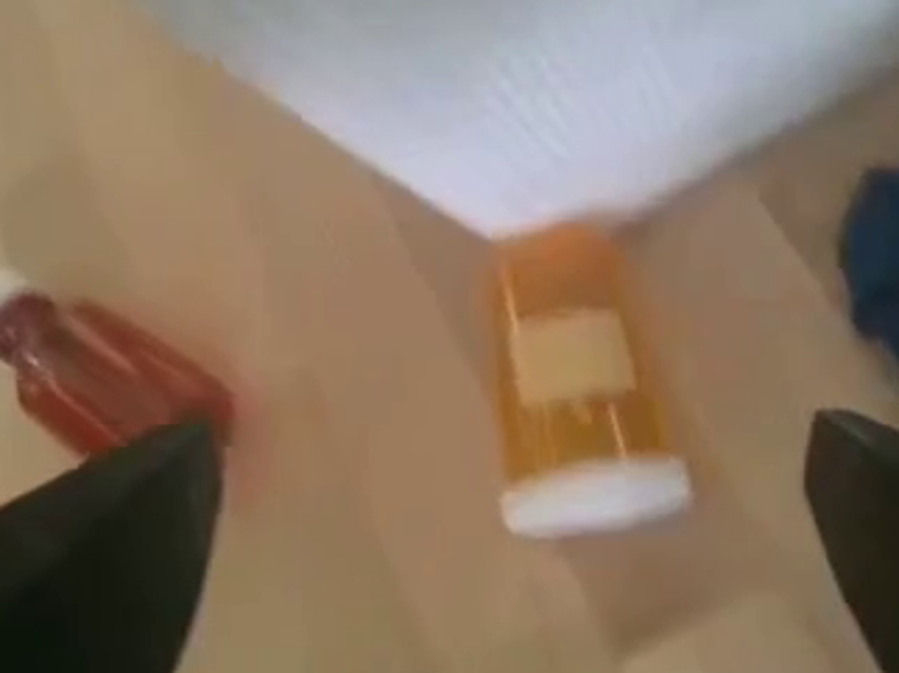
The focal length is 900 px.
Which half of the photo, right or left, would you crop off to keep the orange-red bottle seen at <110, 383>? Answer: right
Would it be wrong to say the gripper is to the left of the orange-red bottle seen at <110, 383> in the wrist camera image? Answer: yes
